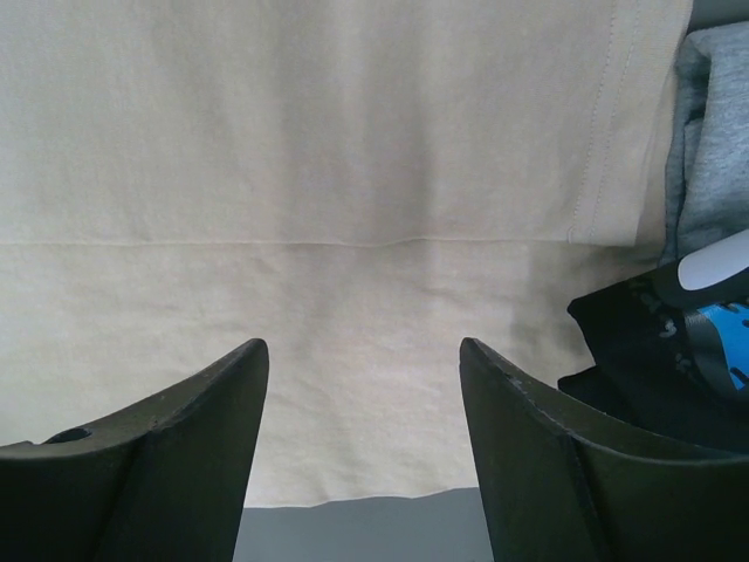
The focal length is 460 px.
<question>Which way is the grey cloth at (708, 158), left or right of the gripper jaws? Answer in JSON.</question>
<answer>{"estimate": "right"}</answer>
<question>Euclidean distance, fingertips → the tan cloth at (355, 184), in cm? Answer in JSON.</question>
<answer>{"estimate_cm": 6.9}</answer>
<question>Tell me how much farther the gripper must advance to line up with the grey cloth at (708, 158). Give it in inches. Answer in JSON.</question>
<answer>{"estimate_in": 2.0}</answer>
